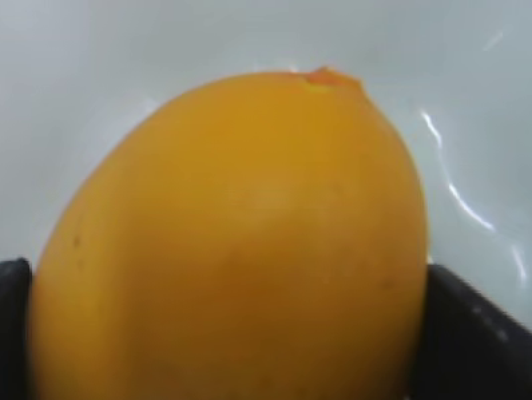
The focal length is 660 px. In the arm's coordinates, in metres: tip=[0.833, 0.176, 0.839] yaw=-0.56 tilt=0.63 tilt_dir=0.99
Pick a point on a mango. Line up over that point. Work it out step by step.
Mango: at (229, 277)
Where the gripper would land: (215, 307)
Offset right in the picture ≈ 0.001 m
Offset up in the picture ≈ 0.003 m
Picture right, in the arm's axes = (cos(yaw), sin(yaw)) = (cos(-0.56), sin(-0.56)) = (0.847, -0.531)
Picture up, in the arm's axes = (-sin(yaw), cos(yaw)) = (0.531, 0.847)
Move = offset right * picture right + offset up * picture up = 0.001 * (0.847, -0.531) + 0.003 * (0.531, 0.847) = (0.002, 0.002) m
Target = tip + move = (0.833, 0.176) + (0.002, 0.002) = (0.835, 0.178) m
Length of the move = sqrt(0.002^2 + 0.002^2) = 0.003 m
Lined up to begin with (within 0.02 m)? 0.003 < 0.02, so yes
